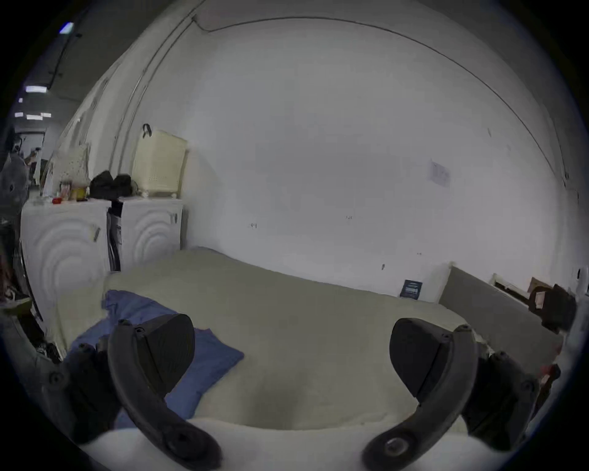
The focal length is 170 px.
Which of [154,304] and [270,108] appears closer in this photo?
[154,304]

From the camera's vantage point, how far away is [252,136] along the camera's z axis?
1146 mm

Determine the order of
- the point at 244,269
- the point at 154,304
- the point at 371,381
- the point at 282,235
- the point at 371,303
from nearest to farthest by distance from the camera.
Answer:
the point at 371,381
the point at 154,304
the point at 371,303
the point at 244,269
the point at 282,235

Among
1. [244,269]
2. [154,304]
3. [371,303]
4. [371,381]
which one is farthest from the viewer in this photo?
[244,269]

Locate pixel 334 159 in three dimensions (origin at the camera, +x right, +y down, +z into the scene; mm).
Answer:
(267, -518, 1090)

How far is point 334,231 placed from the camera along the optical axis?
1.16m

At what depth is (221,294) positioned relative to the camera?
72.4cm

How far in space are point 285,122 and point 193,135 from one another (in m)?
0.84

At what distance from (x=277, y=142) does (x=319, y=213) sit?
1.936ft

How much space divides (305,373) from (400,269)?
1.05 metres

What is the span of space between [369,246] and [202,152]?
1.51 metres

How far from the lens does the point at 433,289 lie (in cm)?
108.5

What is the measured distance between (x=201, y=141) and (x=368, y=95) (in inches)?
55.63

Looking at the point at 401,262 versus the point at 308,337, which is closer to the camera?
the point at 308,337

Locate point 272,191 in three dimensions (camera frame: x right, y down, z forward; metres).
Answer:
(-0.154, -0.313, 1.182)

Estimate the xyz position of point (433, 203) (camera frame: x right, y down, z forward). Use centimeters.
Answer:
(103.6, -24.5, 101.4)

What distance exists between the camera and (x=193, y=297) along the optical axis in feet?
2.06

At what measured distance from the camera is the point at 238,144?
1.17 metres

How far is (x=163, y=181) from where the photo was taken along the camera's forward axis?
1033mm

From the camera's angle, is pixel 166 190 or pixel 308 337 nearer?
pixel 308 337

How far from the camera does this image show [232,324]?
0.55 meters

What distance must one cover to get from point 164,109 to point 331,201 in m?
2.05

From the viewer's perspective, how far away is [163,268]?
0.77m
